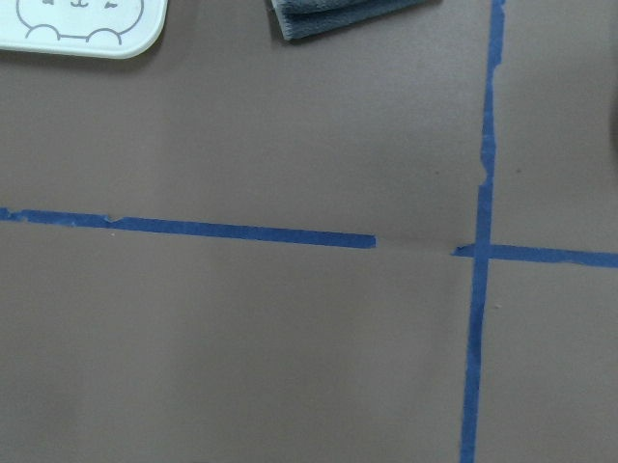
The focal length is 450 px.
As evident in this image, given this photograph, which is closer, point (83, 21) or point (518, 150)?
point (518, 150)

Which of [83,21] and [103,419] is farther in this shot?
[83,21]

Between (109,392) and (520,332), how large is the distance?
0.950 feet

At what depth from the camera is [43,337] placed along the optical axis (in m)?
0.326

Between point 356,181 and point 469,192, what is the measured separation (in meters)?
0.078

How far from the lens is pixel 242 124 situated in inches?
12.81

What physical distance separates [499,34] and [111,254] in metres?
0.320

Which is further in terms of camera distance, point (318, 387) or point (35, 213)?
point (35, 213)

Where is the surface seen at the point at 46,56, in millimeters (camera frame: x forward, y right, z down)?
(341, -202, -133)

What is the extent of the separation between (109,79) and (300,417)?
28.4 cm

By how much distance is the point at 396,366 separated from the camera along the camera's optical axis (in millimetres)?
304

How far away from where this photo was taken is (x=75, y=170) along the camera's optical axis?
1.092 ft

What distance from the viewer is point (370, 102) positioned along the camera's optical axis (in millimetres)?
319

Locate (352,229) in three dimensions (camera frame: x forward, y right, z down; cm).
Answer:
(31.4, 3.0, -0.1)

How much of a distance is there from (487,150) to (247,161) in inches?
6.65

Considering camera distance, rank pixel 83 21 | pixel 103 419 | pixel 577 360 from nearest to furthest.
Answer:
1. pixel 577 360
2. pixel 103 419
3. pixel 83 21

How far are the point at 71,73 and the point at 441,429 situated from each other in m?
0.371

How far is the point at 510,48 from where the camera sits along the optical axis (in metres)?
0.315

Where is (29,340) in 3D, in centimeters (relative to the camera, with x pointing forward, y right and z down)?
(32.6, -20.6, 8.1)

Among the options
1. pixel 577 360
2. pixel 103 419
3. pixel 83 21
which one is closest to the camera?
pixel 577 360

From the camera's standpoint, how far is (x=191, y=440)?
312 mm

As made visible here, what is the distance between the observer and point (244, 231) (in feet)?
1.048

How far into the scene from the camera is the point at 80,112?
336 mm
